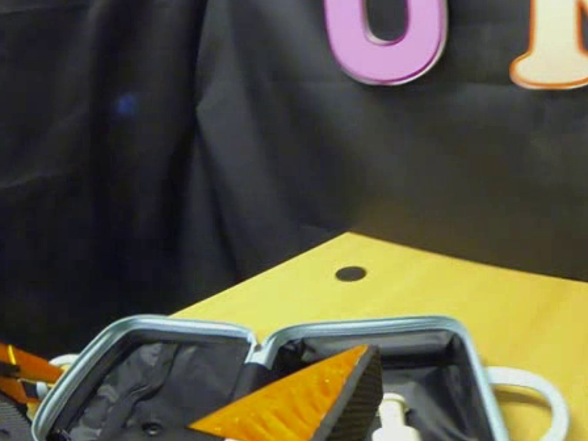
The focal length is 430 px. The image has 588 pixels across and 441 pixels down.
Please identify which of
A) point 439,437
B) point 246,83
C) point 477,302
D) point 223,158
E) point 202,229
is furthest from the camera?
point 202,229

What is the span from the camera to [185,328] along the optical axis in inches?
20.84

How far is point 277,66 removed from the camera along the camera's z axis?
2.753 ft

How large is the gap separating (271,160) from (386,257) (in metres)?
0.39

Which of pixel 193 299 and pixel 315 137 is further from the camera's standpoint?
pixel 193 299

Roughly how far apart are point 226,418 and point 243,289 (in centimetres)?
63.4

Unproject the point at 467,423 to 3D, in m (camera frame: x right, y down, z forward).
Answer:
(0.144, 0.232, 0.344)

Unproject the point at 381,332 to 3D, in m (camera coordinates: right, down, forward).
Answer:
(0.091, 0.146, 0.460)

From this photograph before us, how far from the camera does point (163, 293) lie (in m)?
1.17

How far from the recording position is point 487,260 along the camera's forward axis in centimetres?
63.4

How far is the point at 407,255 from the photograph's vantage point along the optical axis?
73.4 cm

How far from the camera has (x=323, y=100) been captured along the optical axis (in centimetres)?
77.0

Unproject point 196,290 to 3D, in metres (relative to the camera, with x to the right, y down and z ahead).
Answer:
(-0.305, 0.229, 1.209)

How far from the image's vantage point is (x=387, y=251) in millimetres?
762

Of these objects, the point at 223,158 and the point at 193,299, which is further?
the point at 193,299

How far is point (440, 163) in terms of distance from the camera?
628mm

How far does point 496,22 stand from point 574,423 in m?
0.59

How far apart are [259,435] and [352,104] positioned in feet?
2.28

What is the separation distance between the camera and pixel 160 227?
44.07 inches

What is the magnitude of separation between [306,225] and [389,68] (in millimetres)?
453

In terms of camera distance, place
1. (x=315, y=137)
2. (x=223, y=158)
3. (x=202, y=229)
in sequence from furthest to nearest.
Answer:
(x=202, y=229), (x=223, y=158), (x=315, y=137)

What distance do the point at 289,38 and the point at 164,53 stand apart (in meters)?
0.37
